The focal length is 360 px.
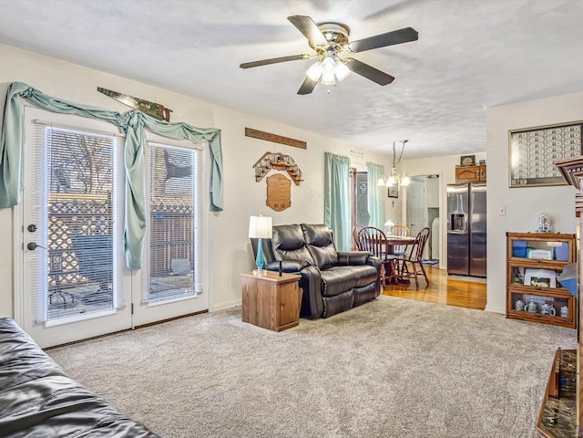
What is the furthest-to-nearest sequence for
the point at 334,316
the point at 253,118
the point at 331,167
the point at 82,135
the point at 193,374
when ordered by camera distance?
the point at 331,167 > the point at 253,118 > the point at 334,316 > the point at 82,135 > the point at 193,374

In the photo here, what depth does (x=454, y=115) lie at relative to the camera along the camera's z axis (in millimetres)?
4676

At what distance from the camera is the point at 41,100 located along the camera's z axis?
2926 millimetres

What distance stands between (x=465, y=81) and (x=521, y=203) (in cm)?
162

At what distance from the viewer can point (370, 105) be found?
4.29m

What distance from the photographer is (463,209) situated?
6965mm

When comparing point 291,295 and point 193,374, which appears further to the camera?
point 291,295

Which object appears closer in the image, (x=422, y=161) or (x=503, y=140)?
(x=503, y=140)

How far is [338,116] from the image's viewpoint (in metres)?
4.75

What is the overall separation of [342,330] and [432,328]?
2.98 feet

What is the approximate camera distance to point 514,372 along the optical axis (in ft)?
8.41

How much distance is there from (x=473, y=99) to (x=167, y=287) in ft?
13.0

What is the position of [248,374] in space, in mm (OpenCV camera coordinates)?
(-306, 1099, 2543)

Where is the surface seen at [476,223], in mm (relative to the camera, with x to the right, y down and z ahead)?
(3493, 77, 6770)

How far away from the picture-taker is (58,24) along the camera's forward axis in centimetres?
249

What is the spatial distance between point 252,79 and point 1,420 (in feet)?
10.4

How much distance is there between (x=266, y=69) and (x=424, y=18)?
1.41 m

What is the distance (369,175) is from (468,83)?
357 centimetres

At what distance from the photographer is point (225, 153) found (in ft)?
14.6

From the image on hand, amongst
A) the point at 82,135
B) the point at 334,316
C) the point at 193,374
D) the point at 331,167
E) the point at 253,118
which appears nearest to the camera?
the point at 193,374

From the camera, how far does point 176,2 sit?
2.22 metres

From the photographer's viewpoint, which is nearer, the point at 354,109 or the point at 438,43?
the point at 438,43

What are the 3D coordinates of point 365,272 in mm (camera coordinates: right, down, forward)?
(924, 663, 4473)
